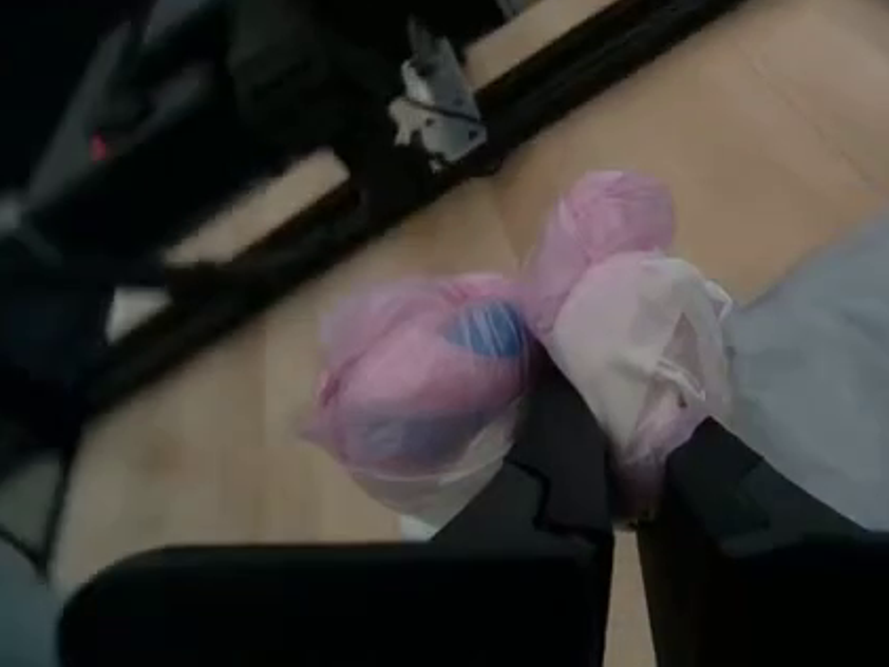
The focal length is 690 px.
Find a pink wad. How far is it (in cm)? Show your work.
Pixel: (623, 307)
Opposite edges: (564, 371), (723, 291)
Size in the image = sqrt((723 - 564)**2 + (371 - 291)**2) = 178 px
Real size ~ 2.4 cm
Distance = focal length * real size / size in the image = 690 * 2.4 / 178 = 9.3 cm
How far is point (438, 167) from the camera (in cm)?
54.8
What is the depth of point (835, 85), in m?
0.42
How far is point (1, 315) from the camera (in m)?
0.57
